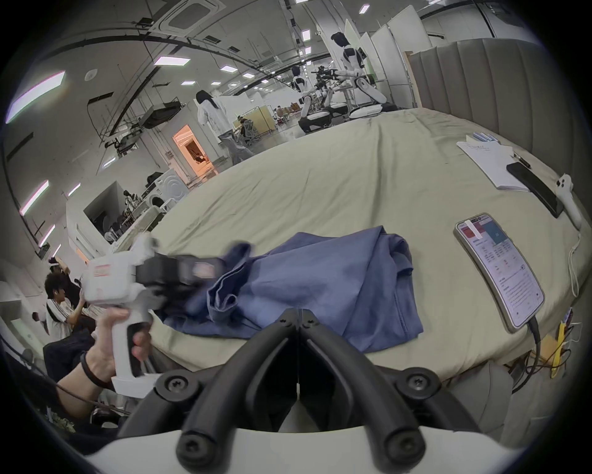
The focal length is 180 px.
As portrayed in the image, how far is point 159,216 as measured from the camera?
1.85 metres

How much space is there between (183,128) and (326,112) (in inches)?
252.86

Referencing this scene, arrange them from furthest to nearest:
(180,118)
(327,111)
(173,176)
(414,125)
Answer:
1. (180,118)
2. (327,111)
3. (173,176)
4. (414,125)

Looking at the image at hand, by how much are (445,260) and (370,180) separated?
216 millimetres

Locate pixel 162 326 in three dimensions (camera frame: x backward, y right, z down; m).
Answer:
(-0.247, -0.261, 0.175)

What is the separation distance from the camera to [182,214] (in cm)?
79.1

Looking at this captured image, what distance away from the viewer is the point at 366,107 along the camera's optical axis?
6.067 ft

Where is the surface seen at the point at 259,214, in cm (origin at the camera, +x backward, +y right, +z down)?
(-39.5, -8.4, -5.3)

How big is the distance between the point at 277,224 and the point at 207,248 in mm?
187

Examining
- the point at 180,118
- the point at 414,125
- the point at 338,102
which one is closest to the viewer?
the point at 414,125

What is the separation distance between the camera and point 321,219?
291mm

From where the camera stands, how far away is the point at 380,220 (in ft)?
0.77

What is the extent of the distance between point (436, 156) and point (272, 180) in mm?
461

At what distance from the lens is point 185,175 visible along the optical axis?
6787 mm

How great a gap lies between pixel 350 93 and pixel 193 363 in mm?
4764

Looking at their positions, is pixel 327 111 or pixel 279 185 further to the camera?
pixel 327 111

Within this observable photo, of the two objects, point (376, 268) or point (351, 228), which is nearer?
point (376, 268)

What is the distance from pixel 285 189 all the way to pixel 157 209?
2267 mm

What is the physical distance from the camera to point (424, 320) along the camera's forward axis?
12.3 centimetres

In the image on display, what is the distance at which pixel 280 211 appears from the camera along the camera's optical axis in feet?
1.19

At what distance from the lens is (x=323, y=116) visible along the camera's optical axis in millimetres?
3133

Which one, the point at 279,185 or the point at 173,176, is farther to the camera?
the point at 173,176

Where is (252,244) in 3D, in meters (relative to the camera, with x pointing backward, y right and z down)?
(-0.317, -0.080, 0.013)
